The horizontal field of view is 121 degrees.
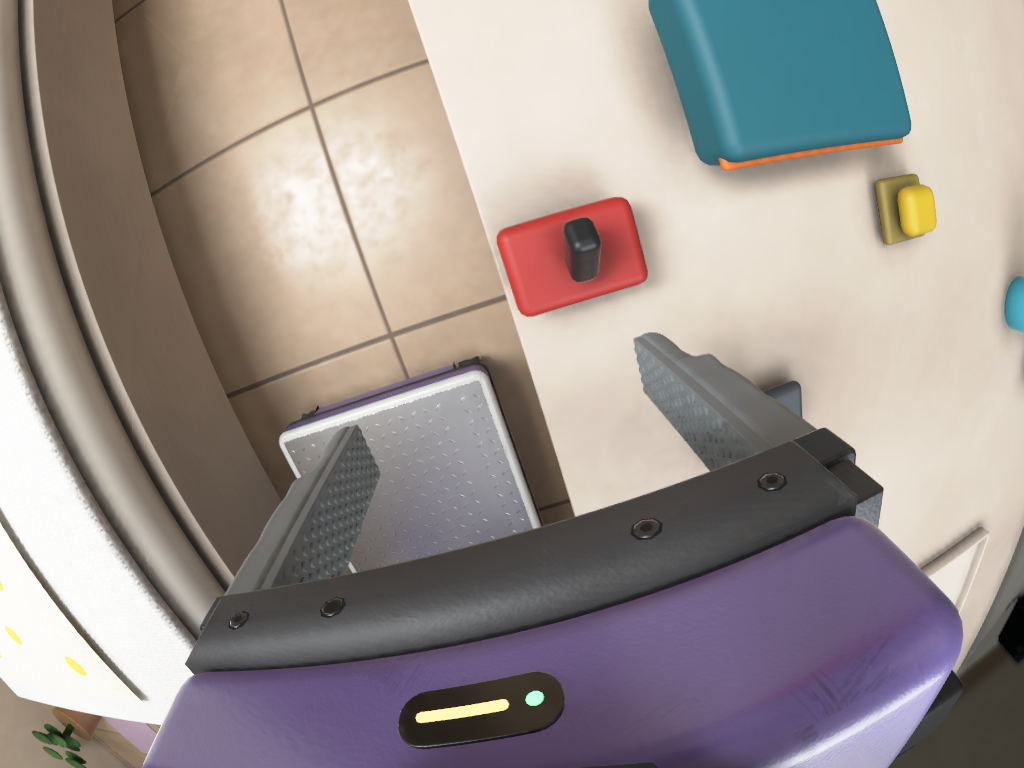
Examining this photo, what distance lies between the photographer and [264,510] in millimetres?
1010

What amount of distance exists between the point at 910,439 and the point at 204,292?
144.8cm

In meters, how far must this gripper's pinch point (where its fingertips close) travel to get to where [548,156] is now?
0.213

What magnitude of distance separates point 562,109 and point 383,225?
846mm

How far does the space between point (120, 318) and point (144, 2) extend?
990 millimetres

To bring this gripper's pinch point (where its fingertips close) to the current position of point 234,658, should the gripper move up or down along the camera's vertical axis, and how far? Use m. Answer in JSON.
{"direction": "down", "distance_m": 0.034}

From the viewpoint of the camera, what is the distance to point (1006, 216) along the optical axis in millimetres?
331

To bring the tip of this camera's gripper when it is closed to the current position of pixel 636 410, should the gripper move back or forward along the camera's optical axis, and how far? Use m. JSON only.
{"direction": "forward", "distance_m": 0.196}

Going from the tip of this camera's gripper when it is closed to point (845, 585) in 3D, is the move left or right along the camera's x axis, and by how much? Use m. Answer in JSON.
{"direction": "right", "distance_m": 0.042}

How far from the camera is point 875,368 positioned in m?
0.384

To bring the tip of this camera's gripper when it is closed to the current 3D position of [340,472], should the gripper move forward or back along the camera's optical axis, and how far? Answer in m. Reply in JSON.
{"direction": "back", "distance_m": 0.031}

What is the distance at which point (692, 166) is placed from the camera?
0.318 m

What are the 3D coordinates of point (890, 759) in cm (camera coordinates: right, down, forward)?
(5.3, 5.3, 3.8)

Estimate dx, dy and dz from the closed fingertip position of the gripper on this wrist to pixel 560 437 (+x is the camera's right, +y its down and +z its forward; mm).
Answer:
(43, 33, 200)

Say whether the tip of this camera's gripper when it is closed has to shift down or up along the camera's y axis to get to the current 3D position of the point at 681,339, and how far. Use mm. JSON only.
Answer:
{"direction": "up", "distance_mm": 45}

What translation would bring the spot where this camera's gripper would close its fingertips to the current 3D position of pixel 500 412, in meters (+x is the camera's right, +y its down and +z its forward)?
(-0.021, 0.051, 0.855)

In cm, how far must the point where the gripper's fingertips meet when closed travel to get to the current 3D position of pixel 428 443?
88.3

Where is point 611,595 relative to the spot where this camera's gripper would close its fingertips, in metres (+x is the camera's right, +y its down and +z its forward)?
(0.017, 0.017, -0.129)

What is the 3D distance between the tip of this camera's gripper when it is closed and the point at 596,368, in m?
0.196

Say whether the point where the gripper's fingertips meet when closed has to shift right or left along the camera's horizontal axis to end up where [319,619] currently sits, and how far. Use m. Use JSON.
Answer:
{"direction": "left", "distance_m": 0.026}
